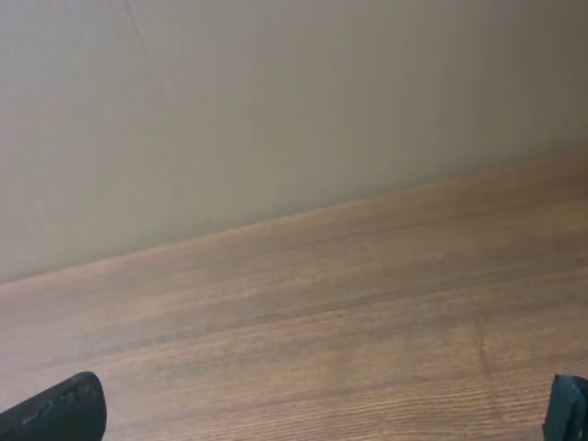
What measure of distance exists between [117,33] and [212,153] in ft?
0.57

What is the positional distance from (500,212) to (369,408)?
275 mm

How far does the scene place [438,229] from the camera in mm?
486

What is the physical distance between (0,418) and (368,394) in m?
0.28

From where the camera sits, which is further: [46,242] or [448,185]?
[46,242]

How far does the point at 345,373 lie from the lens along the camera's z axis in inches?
13.65

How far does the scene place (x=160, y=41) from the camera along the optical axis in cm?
56.0

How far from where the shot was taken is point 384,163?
0.60 metres

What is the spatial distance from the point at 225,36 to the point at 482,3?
0.29 metres

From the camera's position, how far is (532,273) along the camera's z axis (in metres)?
0.38

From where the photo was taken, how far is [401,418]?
0.30 m

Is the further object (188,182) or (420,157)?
(188,182)

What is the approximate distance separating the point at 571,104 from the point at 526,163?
0.09 meters

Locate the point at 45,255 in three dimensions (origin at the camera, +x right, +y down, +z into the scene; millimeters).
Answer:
(-364, 53, 718)

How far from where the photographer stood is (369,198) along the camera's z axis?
60.8 cm

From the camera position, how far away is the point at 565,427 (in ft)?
0.28

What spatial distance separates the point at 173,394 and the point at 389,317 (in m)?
0.19

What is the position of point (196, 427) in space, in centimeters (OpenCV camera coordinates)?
(-7.1, 15.3, 34.8)

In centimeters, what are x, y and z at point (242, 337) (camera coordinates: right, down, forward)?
(-4.5, 10.7, 42.8)

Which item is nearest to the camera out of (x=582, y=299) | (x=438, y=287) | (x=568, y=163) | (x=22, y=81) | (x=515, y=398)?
(x=515, y=398)

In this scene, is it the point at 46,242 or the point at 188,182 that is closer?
the point at 188,182

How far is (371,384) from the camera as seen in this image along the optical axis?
0.33 metres

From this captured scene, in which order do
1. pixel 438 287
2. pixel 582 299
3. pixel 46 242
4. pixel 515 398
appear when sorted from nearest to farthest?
pixel 515 398 → pixel 582 299 → pixel 438 287 → pixel 46 242
